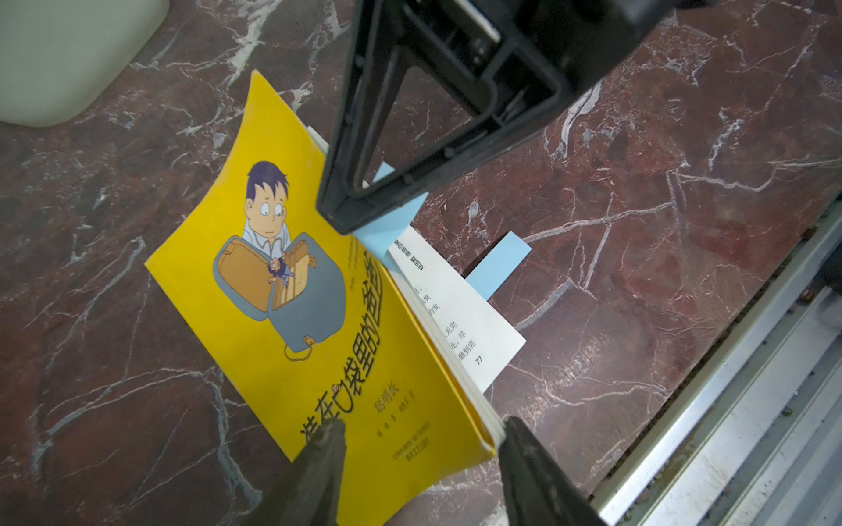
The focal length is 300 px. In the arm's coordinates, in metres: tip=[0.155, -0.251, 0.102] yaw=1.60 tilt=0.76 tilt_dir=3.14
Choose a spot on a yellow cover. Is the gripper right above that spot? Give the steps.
Yellow cover: at (305, 324)
Where the gripper would land: (415, 392)
Offset right in the picture ≈ -0.063 m
Offset up in the picture ≈ 0.038 m
Picture right, in the arm's axes = (cos(yaw), sin(yaw)) = (cos(1.60), sin(1.60)) = (-0.029, 1.000)
Picture up, in the arm's axes = (-sin(yaw), cos(yaw)) = (-1.000, -0.029)
Move = offset right × picture right + offset up × picture up = -0.063 × (-0.029, 1.000) + 0.038 × (-1.000, -0.029) = (-0.036, -0.064) m
Target = tip + move = (0.155, -0.251) + (-0.036, -0.064) = (0.119, -0.315) m
Distance to move = √((-0.036)² + (-0.064)²) = 0.073 m
Lined up (within 0.02 m)? 0.073 ≥ 0.02, so no
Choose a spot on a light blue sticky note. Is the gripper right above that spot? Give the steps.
Light blue sticky note: at (507, 254)
Where the gripper would land: (415, 392)
Offset right in the picture ≈ 0.066 m
Offset up in the picture ≈ 0.086 m
Picture right, in the arm's axes = (cos(yaw), sin(yaw)) = (cos(1.60), sin(1.60)) = (-0.029, 1.000)
Picture up, in the arm's axes = (-sin(yaw), cos(yaw)) = (-1.000, -0.029)
Move = offset right × picture right + offset up × picture up = 0.066 × (-0.029, 1.000) + 0.086 × (-1.000, -0.029) = (-0.088, 0.064) m
Target = tip + move = (0.155, -0.251) + (-0.088, 0.064) = (0.067, -0.187) m
Distance to move = √((-0.088)² + 0.064²) = 0.109 m
Lined up (within 0.02 m)? 0.109 ≥ 0.02, so no
